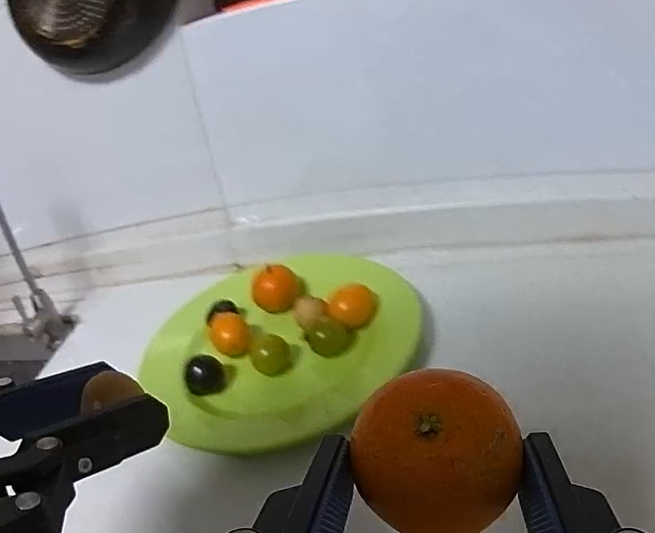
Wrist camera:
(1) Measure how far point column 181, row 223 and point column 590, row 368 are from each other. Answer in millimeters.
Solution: 417 millimeters
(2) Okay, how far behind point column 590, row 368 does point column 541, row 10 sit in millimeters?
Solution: 56 millimeters
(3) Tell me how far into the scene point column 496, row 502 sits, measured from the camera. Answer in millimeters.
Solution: 95 millimeters
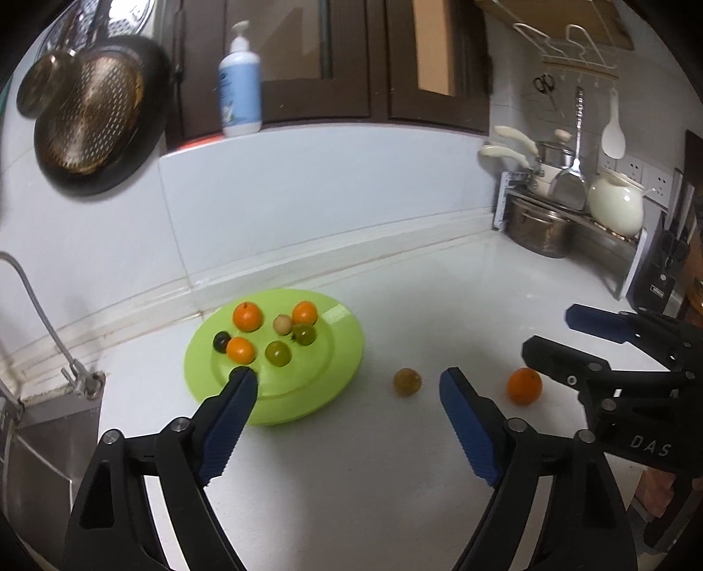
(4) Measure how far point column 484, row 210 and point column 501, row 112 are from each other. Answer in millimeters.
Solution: 298 millimeters
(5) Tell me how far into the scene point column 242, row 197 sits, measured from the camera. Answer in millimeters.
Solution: 347 millimeters
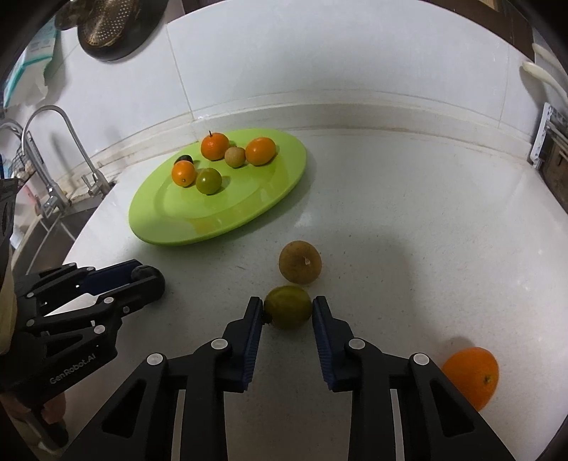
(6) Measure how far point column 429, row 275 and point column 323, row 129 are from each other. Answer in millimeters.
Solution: 269 millimeters
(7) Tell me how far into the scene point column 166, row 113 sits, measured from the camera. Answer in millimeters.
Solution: 304 millimeters
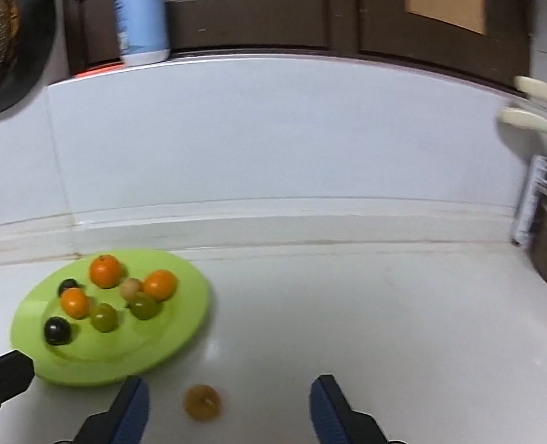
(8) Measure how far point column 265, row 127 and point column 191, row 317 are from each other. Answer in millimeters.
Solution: 246 millimeters
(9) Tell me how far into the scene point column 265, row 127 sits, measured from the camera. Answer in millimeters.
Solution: 429 millimeters
